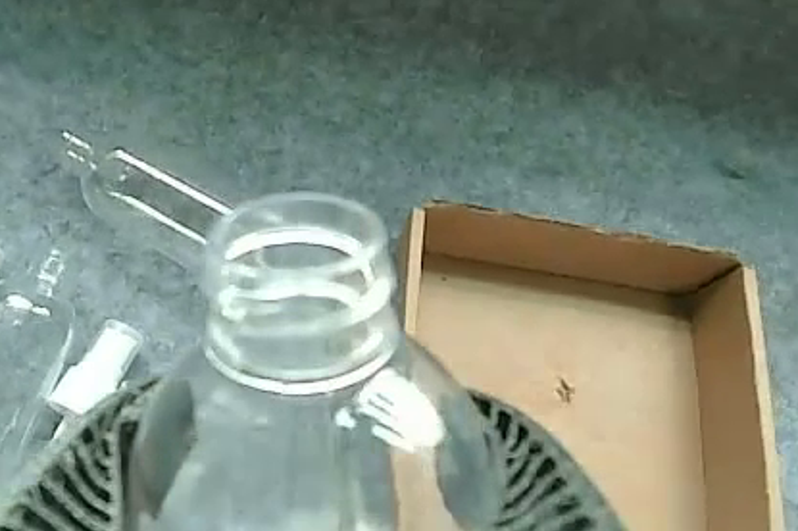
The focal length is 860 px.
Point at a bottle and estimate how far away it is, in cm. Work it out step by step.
Location: (308, 493)
Edge pixels: (133, 447), (487, 447)
Size in the image = 487 - 133 = 354 px
Real size ≈ 4.3 cm
Depth = focal length · real size / size in the image = 860 · 4.3 / 354 = 10.4 cm
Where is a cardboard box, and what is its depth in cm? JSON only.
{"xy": [625, 339], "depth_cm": 39.9}
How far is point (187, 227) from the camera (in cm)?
39.5
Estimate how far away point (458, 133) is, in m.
0.44
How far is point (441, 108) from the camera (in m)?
0.44
